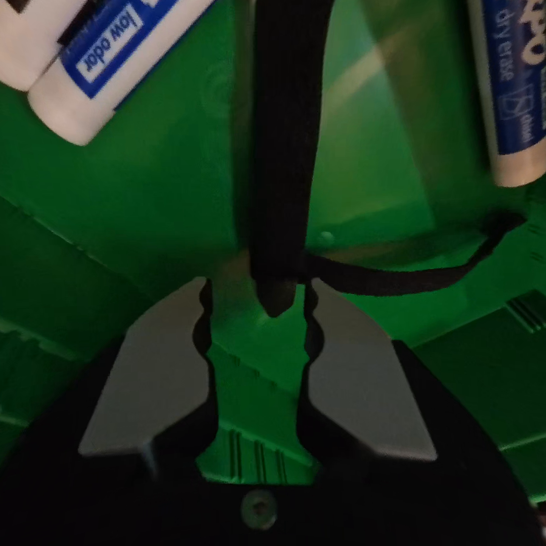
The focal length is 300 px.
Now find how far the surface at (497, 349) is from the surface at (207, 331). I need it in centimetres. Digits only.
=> 19.6
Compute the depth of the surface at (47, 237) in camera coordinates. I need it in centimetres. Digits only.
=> 12.6
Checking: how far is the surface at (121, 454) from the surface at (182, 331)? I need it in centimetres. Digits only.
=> 4.0
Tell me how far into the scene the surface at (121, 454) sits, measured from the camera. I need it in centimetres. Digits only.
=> 5.8
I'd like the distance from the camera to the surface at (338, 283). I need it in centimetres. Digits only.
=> 15.8
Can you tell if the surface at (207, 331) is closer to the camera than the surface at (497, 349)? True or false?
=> true
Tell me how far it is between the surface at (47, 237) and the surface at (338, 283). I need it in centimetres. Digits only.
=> 13.4
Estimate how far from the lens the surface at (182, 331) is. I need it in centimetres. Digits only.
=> 9.3
